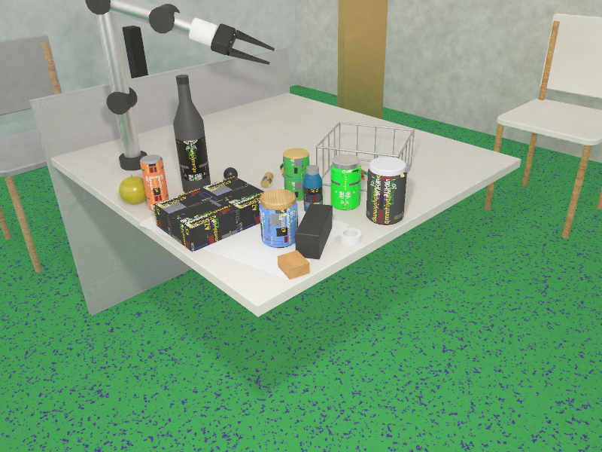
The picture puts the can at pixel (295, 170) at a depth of 1.32 m.
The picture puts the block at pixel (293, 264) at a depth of 1.06 m.
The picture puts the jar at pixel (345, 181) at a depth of 1.27 m.
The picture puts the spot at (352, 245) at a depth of 1.17 m.
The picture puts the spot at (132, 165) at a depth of 1.55 m.
